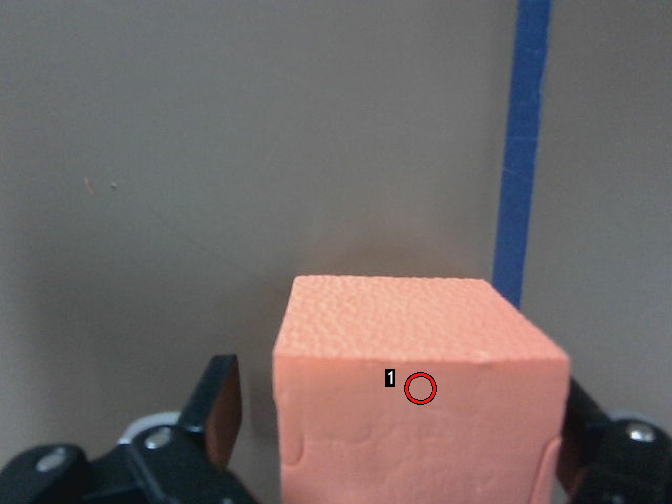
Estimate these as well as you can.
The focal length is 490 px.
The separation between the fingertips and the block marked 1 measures 6.3 cm.
